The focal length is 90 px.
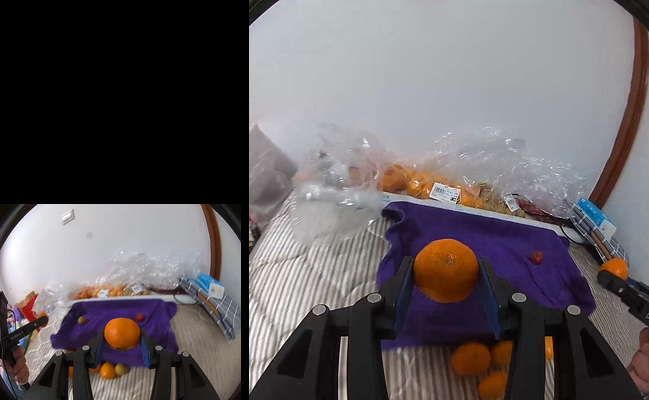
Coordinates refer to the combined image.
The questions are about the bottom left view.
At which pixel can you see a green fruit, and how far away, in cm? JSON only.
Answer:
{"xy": [81, 320], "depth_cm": 30.1}

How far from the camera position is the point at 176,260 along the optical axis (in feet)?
1.094

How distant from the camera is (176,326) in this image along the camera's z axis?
0.233 metres

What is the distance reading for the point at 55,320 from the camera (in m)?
0.372

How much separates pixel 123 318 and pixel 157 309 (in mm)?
197

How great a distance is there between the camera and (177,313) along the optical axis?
0.274 m

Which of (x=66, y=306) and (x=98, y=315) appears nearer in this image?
(x=98, y=315)

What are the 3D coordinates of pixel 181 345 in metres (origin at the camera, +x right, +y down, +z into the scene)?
(0.150, 0.098, 0.184)

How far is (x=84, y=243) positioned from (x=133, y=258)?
0.272 m

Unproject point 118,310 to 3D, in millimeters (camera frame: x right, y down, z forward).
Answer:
(-13, 14, 334)

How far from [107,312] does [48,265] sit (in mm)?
593

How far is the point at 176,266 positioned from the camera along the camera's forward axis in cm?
33.0

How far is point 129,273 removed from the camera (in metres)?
0.416

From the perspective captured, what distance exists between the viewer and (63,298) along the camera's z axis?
0.372 m

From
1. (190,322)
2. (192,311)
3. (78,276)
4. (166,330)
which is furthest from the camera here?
(78,276)

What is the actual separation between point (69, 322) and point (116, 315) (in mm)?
178

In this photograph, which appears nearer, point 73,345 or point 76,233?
point 73,345

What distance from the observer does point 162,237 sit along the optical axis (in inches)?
12.59
